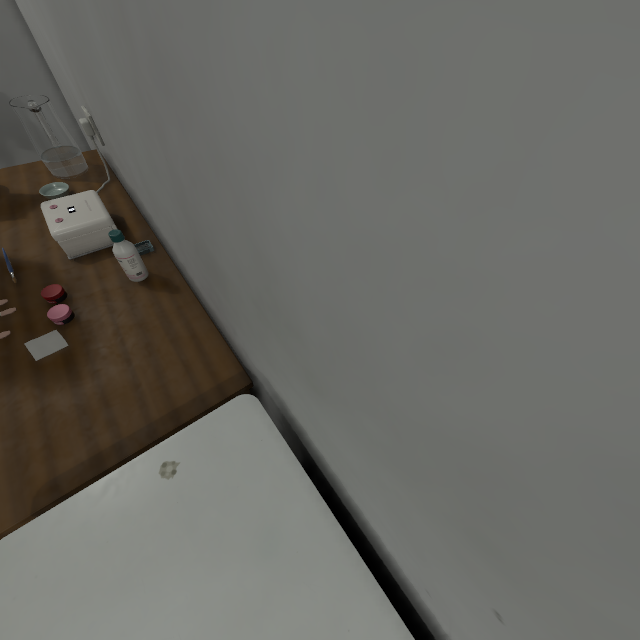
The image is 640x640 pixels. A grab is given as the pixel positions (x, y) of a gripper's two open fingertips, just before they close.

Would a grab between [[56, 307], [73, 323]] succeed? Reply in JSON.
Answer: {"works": true}

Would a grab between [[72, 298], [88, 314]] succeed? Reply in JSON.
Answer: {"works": false, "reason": "misses"}

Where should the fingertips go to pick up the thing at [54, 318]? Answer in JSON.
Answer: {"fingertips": [[48, 325], [78, 308]]}

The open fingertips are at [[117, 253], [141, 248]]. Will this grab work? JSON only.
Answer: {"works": false, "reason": "misses"}

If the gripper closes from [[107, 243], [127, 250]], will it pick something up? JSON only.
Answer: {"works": true}

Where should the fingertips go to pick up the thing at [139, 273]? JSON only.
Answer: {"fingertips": [[109, 248], [133, 241]]}

